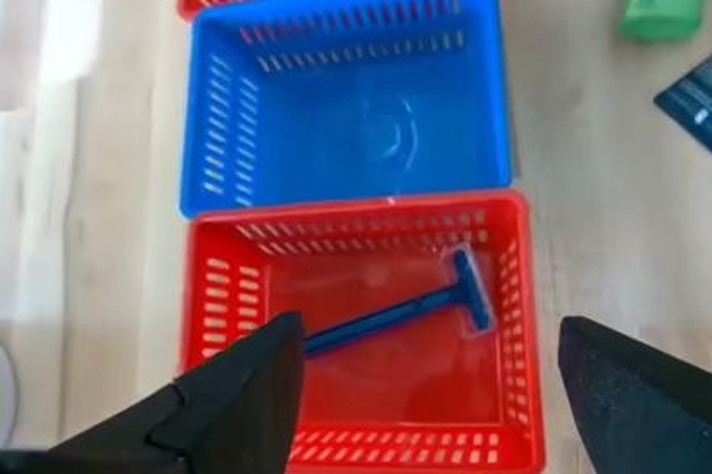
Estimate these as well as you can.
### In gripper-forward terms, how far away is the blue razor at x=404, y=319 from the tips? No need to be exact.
14 centimetres

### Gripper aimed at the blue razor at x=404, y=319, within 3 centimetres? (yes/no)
no

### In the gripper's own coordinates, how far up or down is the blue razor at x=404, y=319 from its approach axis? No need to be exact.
down: 7 centimetres

